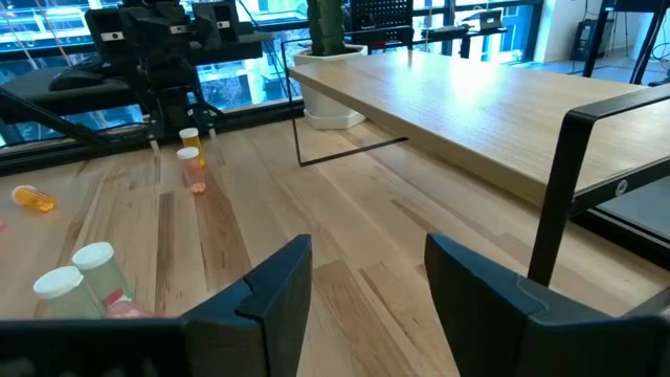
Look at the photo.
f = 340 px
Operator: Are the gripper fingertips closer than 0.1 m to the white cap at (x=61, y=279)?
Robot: no
